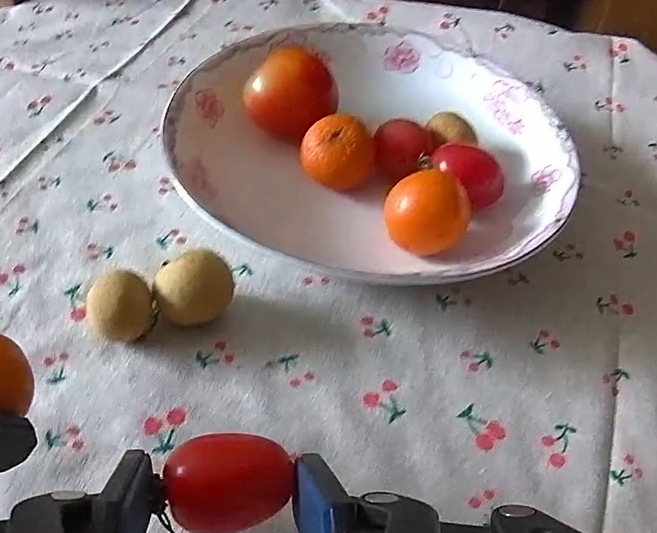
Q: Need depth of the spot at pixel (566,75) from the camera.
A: I'd estimate 13.9 inches.
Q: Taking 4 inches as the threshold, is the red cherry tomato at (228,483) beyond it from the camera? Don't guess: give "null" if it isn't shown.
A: yes
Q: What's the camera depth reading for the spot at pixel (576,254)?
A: That's 10.7 inches.
